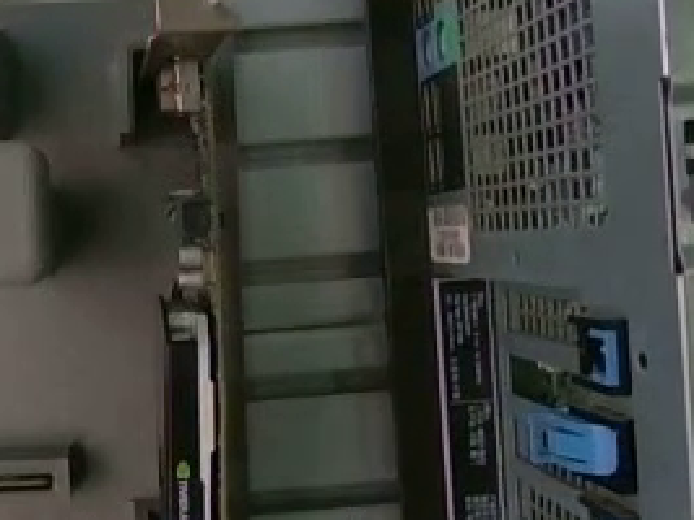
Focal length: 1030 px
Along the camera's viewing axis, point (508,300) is 339 millimetres out.
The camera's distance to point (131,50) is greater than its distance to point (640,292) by 92 millimetres.
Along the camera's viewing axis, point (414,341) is 347 millimetres out.
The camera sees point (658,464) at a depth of 211 millimetres.
